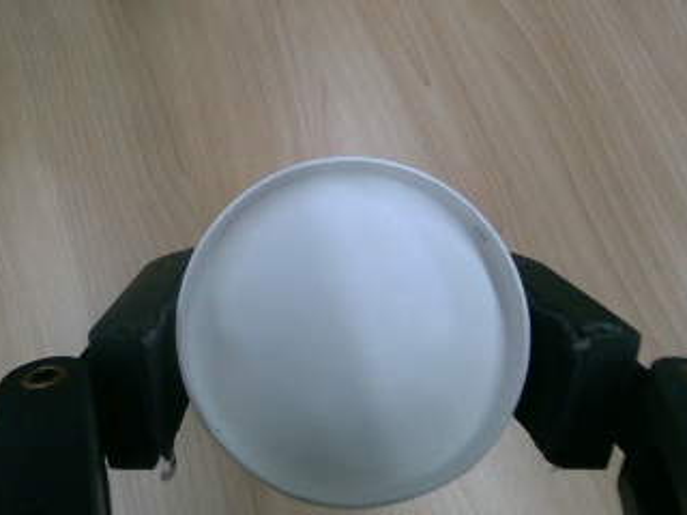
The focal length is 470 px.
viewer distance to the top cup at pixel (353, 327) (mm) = 78
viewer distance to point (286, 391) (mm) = 75
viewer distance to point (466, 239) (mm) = 81
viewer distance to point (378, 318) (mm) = 78
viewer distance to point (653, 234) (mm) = 271
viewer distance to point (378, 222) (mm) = 80
